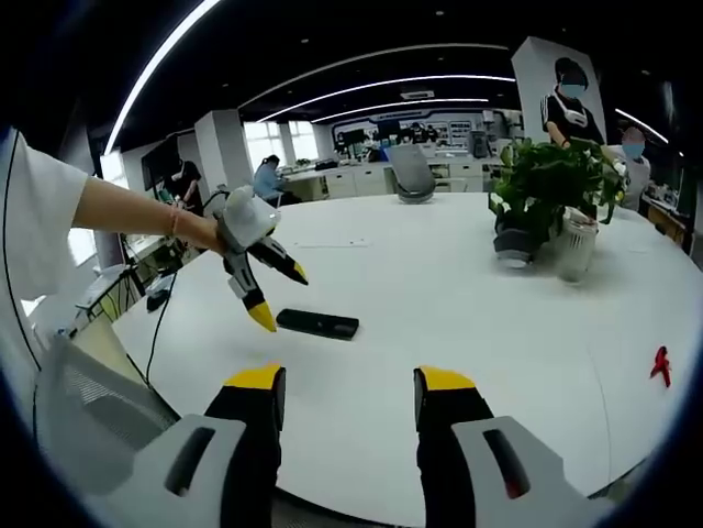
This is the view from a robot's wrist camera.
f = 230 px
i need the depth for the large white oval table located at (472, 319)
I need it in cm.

32.6

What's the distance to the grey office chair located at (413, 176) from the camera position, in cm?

150.0

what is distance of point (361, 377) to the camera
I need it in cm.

27.9

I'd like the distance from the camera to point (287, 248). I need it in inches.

29.0

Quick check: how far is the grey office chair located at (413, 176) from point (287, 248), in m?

1.149

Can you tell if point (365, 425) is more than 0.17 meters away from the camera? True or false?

True.

